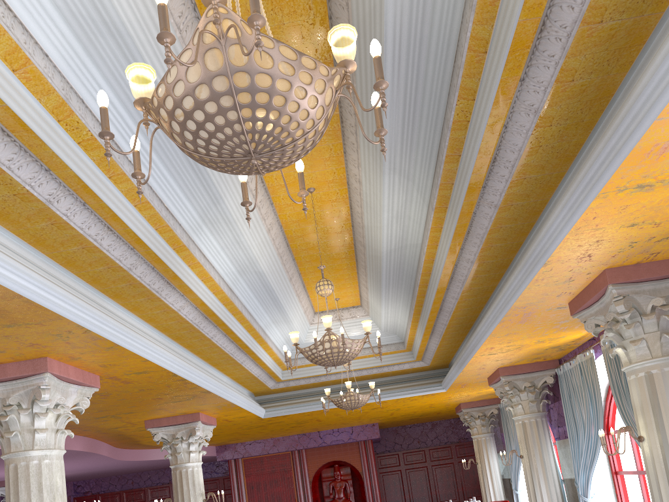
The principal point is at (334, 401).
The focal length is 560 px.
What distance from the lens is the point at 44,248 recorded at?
4.52m

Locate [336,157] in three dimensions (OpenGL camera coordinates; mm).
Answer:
(24, 2533, -5821)

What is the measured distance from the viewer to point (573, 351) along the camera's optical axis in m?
9.21

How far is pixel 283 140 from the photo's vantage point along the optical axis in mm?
2082

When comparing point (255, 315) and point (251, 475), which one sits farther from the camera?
point (251, 475)

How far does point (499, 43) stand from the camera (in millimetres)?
3245

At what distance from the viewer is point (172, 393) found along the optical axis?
8.22 metres

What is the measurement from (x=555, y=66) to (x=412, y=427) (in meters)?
16.0

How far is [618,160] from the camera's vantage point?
3301mm

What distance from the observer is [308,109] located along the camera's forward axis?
2.02 meters

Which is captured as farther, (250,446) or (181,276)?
(250,446)

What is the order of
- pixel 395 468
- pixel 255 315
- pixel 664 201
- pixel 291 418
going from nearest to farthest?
pixel 664 201, pixel 255 315, pixel 291 418, pixel 395 468

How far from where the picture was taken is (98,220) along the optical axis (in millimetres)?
4360

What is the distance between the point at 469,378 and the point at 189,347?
17.6 ft

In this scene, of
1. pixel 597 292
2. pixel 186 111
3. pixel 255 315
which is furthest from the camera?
pixel 255 315

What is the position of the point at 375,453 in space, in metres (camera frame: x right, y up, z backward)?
(1.38, -1.75, -18.92)

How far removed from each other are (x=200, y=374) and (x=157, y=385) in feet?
1.92

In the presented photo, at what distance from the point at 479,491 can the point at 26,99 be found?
17.2m

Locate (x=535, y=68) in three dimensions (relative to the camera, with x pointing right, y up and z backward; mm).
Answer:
(1185, 1965, -3301)

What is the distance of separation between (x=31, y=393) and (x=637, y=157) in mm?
5572

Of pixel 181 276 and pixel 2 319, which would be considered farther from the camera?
pixel 181 276

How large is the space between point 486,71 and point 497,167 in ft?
2.96

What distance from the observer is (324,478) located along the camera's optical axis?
1736 centimetres
